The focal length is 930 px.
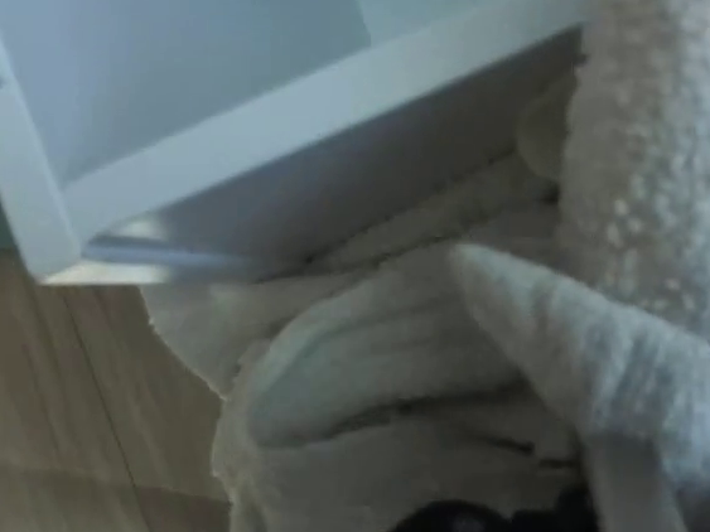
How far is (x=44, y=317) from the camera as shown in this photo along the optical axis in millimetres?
2834

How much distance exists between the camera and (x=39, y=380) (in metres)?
2.75

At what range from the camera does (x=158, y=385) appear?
10.112 feet

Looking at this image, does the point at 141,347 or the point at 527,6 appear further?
the point at 141,347

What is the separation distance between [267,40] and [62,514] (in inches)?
103.20

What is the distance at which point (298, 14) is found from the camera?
308 millimetres

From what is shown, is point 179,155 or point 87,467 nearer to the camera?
point 179,155

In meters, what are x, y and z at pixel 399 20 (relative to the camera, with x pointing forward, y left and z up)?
(0.395, -0.020, 0.102)

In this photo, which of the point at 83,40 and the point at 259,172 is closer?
the point at 259,172

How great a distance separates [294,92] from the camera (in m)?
0.13

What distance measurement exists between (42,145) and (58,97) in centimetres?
1.2

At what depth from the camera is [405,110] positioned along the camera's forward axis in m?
0.13

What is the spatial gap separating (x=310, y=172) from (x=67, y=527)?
2.72 m

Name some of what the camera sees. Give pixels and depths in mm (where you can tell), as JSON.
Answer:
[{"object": "cabinet", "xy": [339, 102], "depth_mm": 129}, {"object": "white towel", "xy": [682, 161]}]

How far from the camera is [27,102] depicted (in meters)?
0.14

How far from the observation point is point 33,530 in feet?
8.45

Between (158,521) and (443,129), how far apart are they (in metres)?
2.92

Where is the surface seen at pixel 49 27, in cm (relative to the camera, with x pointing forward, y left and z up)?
(15.6, 4.6, 3.7)
